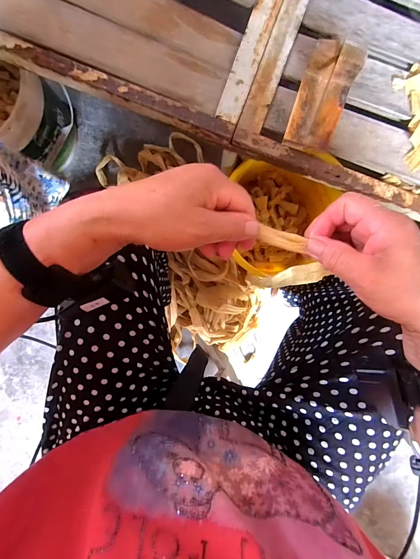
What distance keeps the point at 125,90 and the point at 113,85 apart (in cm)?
1.8

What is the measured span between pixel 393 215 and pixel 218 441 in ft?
0.820

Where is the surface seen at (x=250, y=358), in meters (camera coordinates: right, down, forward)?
(0.111, 0.220, 0.802)

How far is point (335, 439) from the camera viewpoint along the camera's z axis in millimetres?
347

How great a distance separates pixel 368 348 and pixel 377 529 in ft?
2.899

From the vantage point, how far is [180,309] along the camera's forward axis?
0.742m

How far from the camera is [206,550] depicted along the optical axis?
0.566 ft

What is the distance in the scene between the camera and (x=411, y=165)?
40.0cm

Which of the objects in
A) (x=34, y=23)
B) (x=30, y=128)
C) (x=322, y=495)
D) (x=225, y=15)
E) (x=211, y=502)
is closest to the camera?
(x=211, y=502)

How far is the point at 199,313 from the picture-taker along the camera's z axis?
71.6 centimetres

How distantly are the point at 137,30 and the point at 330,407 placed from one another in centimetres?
54.6

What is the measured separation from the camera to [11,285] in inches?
7.95

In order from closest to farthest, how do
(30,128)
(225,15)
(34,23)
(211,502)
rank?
(211,502) → (34,23) → (30,128) → (225,15)

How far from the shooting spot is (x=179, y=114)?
397 mm

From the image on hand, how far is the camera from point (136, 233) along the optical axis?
0.660 ft

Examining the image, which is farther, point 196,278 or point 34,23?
point 196,278

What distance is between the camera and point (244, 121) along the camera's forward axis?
0.406m

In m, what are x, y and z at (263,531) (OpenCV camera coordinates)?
(0.036, 0.171, 0.197)

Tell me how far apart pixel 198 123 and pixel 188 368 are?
339mm

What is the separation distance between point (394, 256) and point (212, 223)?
0.128 metres

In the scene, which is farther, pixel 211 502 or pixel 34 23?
pixel 34 23

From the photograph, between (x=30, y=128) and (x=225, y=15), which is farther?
(x=225, y=15)

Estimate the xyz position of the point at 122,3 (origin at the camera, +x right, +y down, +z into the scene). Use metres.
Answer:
(-0.115, -0.363, 0.382)
